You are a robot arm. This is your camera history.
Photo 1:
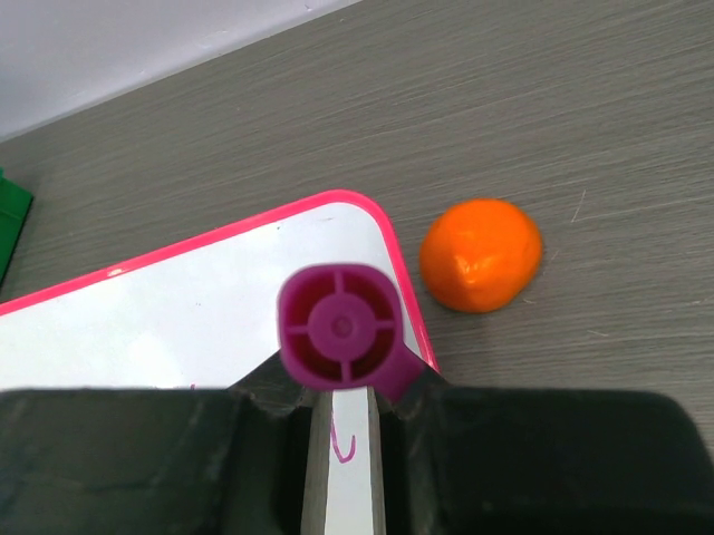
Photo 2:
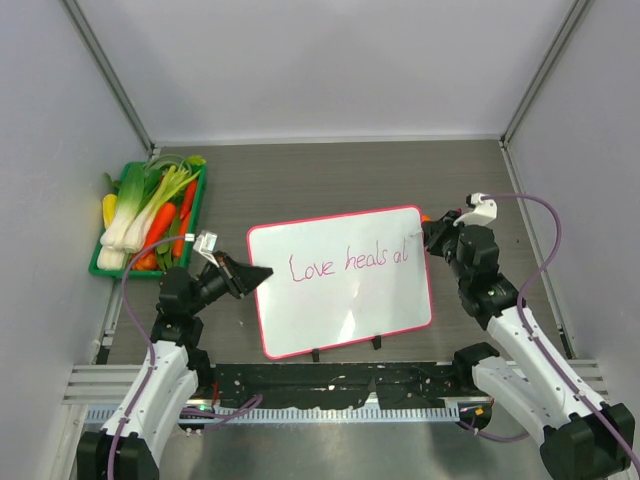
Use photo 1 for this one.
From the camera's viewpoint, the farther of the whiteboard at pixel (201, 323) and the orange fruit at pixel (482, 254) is the orange fruit.
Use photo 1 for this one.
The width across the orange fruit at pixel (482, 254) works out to 82 millimeters.
